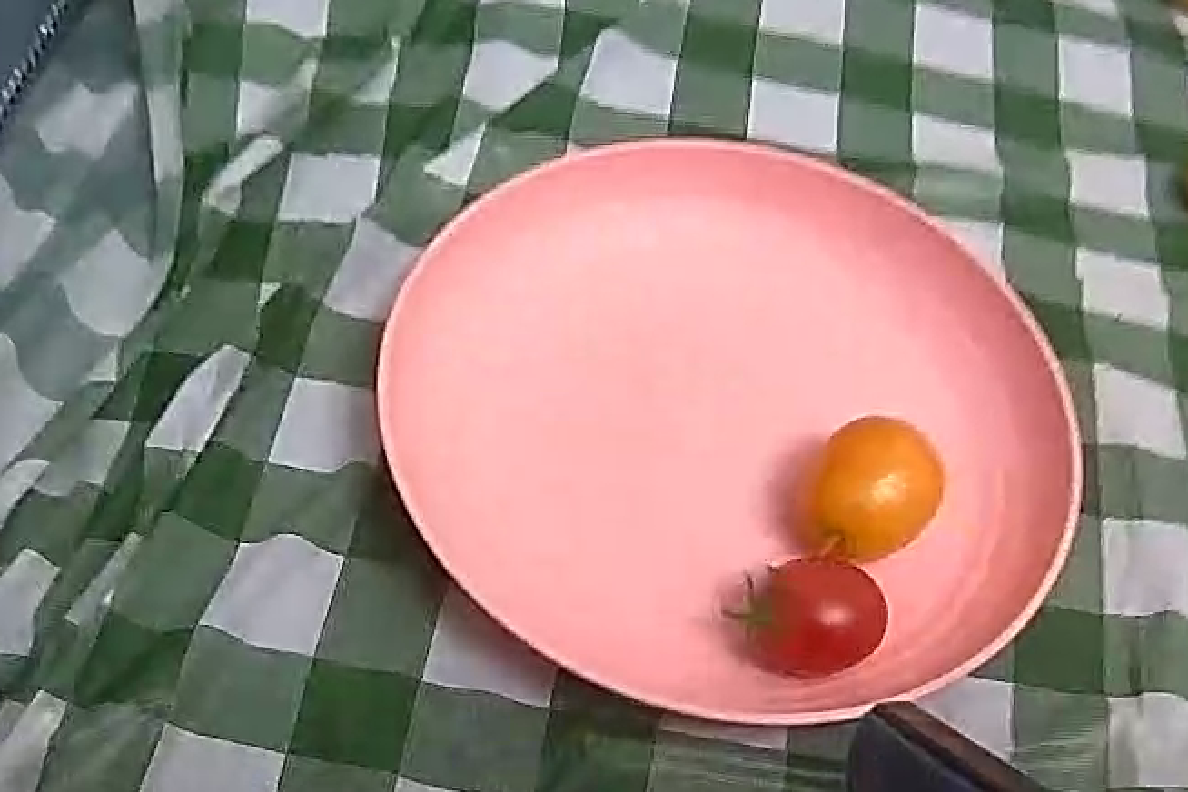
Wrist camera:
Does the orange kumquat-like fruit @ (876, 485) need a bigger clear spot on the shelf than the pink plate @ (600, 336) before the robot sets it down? No
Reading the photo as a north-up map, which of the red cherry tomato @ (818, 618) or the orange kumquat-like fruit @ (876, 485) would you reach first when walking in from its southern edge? The red cherry tomato
